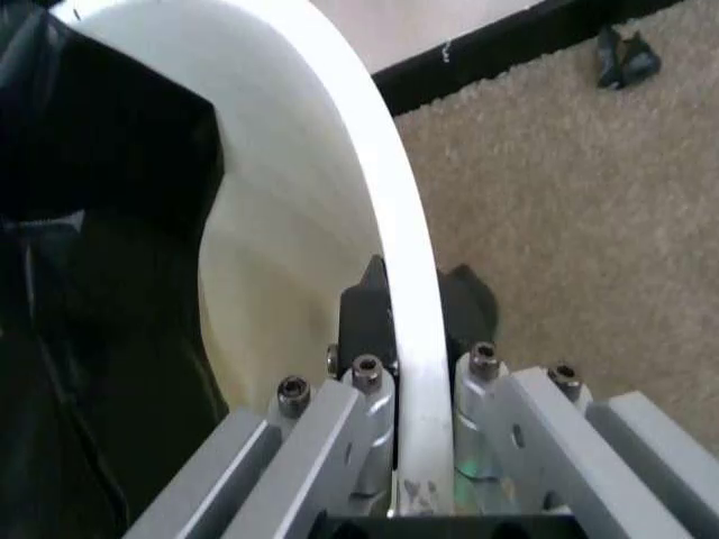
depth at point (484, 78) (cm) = 38.9
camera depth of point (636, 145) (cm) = 32.8
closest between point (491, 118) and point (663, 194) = point (663, 194)
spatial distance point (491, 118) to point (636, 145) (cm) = 12.9
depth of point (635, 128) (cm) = 33.2
